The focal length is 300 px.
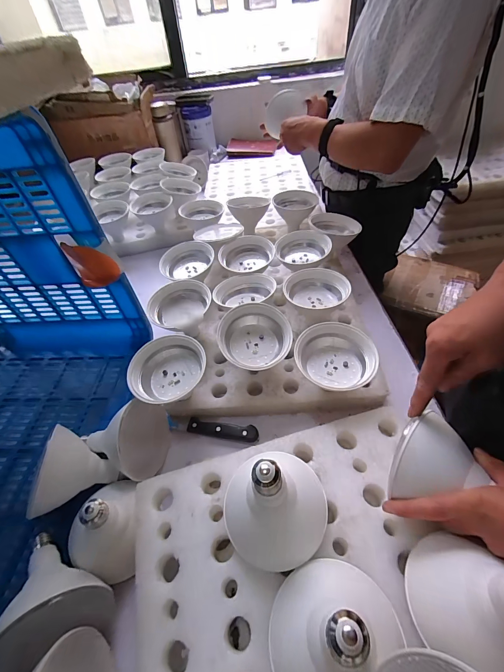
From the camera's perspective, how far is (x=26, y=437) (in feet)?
1.641

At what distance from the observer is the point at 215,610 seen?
11.56 inches

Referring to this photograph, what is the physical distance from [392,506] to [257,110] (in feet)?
5.030

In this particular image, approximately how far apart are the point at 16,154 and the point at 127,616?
57.5 cm

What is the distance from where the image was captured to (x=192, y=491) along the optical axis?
0.368 meters

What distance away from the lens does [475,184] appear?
97.6 centimetres

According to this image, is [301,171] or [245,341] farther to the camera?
[301,171]

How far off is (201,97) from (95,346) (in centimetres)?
118.1

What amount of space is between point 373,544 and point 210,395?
11.72 inches

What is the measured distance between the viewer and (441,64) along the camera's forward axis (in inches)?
18.44

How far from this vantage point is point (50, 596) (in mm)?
286

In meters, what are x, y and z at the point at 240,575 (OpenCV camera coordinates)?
(-0.012, 0.247, 0.309)

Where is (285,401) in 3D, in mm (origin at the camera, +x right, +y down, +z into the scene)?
(55, 106, 485)

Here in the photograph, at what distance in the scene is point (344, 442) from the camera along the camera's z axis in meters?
0.424

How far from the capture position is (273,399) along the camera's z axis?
1.599ft

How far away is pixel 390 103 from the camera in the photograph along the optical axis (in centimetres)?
53.5

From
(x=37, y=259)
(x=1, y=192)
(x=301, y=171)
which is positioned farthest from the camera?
(x=301, y=171)

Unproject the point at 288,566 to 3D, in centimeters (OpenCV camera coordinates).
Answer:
(3.7, 23.0, 29.9)

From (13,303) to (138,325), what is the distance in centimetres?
23.2

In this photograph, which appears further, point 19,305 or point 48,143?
point 19,305

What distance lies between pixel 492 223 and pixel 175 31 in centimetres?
141.6

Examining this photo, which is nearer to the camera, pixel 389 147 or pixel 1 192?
pixel 1 192

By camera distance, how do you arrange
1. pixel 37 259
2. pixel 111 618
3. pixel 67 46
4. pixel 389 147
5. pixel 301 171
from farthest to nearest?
pixel 301 171 > pixel 389 147 > pixel 37 259 > pixel 111 618 > pixel 67 46
